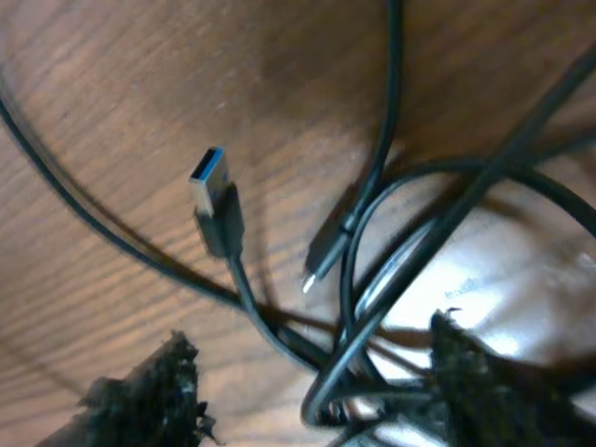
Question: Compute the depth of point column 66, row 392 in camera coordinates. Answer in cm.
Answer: Around 20.7cm.

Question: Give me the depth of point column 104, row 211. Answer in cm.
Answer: Looks like 16.3cm.

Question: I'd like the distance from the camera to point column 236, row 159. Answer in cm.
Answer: 14.0cm or so.

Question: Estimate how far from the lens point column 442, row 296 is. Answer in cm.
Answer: I'd say 13.5cm.

